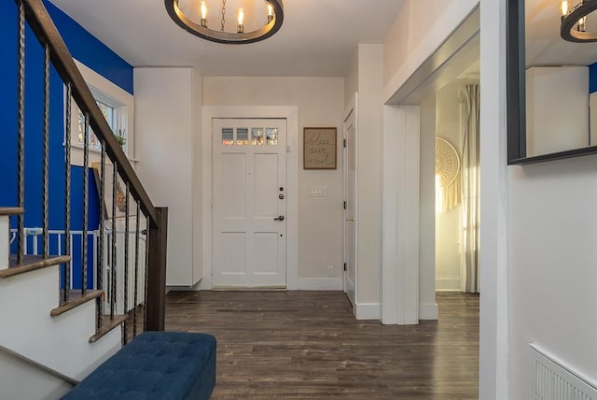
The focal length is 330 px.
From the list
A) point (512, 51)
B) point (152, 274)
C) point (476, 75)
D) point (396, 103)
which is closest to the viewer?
point (512, 51)

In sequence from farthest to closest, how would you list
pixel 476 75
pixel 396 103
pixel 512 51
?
pixel 476 75, pixel 396 103, pixel 512 51

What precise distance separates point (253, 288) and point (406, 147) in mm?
2438

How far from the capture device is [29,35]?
2320 mm

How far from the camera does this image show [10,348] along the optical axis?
98 cm

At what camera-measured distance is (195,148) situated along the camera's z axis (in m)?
3.83

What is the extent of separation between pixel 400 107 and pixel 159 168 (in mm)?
2658

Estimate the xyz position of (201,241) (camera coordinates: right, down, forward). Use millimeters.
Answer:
(-1190, 511, 4051)

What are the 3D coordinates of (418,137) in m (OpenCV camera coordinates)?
(1.07, -0.56, 2.94)

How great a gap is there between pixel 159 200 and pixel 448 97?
142 inches

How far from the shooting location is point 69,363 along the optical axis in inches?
48.1

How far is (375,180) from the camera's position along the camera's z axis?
3.13m

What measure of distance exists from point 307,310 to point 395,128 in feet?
6.36

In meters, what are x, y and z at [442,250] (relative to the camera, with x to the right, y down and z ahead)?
(1.74, 0.60, 3.98)

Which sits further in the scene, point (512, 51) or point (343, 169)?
point (343, 169)

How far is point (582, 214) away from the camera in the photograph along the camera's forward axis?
951 mm

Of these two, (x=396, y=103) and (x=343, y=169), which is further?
(x=343, y=169)

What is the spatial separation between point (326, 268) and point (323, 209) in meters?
0.72

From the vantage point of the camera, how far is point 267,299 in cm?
366

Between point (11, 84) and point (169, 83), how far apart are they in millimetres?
1722

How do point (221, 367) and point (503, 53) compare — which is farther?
point (221, 367)

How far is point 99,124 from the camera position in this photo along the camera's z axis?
141cm

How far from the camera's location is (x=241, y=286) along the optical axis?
4.07m
